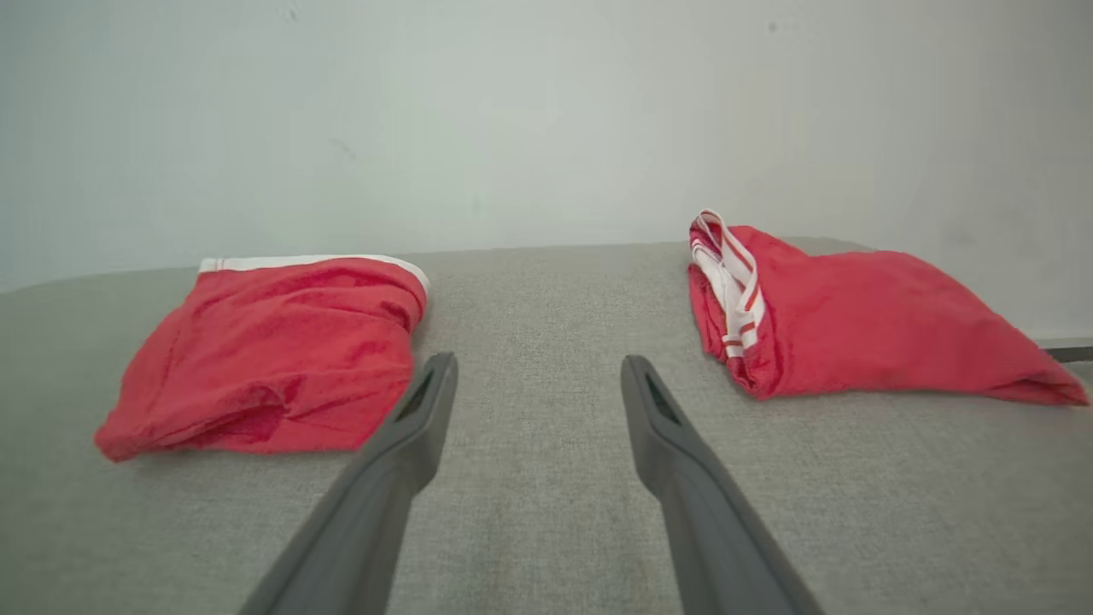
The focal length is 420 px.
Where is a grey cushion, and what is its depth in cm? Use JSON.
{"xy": [920, 489], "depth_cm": 18.0}
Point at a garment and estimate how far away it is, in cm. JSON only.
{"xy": [271, 370], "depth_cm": 21.3}
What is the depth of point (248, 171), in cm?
58.5
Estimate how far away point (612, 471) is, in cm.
19.3
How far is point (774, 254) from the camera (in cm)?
31.5
